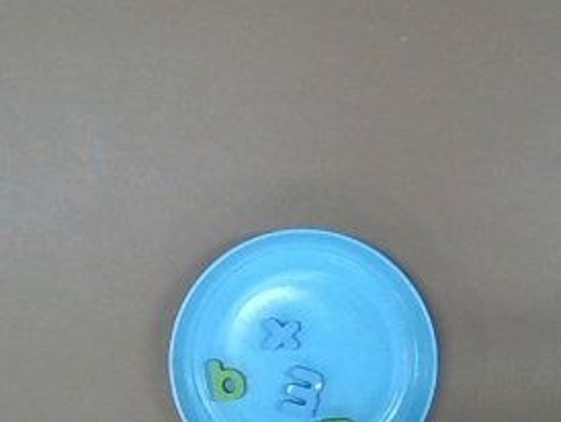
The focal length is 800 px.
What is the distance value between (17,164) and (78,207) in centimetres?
5.9

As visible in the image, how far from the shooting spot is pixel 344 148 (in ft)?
2.033

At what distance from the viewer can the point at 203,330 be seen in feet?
1.982

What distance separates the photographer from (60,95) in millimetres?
626

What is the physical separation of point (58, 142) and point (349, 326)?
26.8cm

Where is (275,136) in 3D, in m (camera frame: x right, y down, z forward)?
(-0.004, -0.057, 0.621)

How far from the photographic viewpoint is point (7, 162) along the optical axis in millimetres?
624

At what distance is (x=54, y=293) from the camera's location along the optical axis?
2.030ft

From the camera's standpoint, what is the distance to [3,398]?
616 mm

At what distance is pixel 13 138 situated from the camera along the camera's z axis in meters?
0.625

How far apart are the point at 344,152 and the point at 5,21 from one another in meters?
0.285

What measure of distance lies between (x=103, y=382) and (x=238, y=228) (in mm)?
160

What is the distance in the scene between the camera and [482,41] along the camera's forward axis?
2.038ft

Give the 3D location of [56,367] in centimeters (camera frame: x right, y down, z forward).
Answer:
(-17.5, 12.3, 61.6)

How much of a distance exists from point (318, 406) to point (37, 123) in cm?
31.0

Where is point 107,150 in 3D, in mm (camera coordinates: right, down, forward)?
(-135, -47, 623)

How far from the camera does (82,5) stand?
629 mm

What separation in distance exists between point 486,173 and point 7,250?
0.378m
